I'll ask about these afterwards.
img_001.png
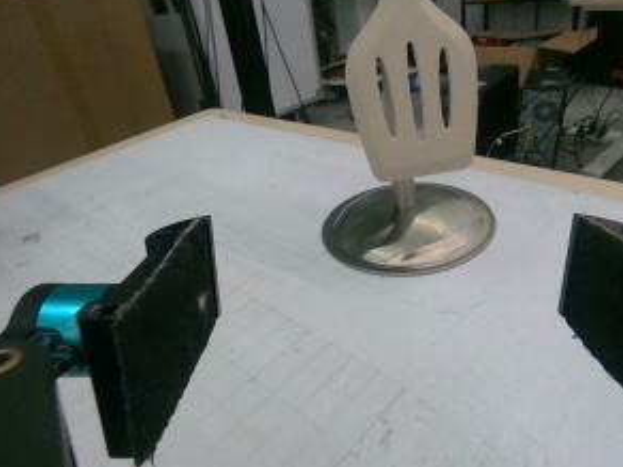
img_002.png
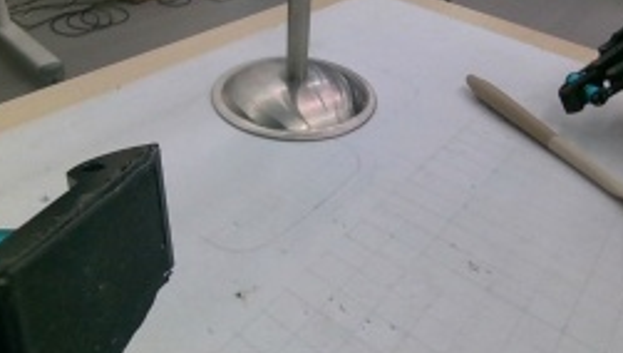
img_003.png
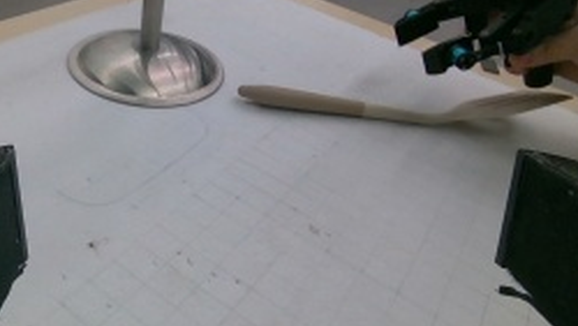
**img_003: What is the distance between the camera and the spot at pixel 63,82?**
41.5 cm.

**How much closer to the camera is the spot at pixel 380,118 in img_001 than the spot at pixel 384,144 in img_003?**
17.2 cm.

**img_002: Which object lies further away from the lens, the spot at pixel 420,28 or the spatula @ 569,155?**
The spot at pixel 420,28.

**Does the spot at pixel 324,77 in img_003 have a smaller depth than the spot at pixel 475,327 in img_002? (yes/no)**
No.

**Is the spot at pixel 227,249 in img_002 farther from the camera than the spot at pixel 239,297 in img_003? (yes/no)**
Yes.

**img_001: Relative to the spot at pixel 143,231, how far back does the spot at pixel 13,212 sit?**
9.9 cm.

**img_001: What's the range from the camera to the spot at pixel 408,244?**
36.0 cm.

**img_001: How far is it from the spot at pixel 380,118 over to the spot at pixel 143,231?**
28.5 cm.

